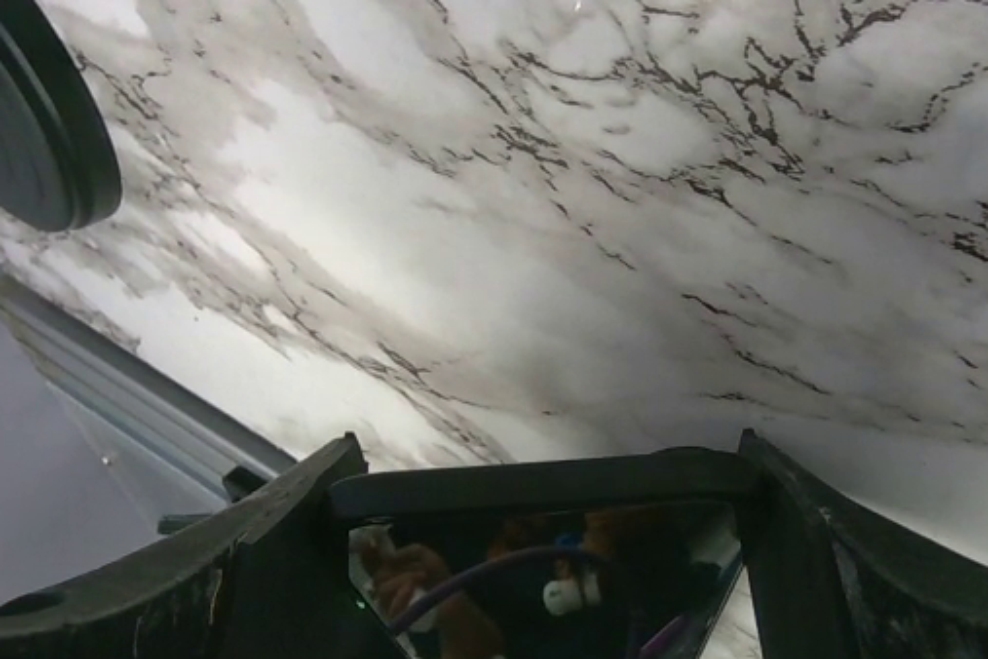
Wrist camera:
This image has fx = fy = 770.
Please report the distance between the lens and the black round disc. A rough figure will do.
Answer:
Approx. 21 cm.
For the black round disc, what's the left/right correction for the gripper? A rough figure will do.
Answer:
15 cm to the left.
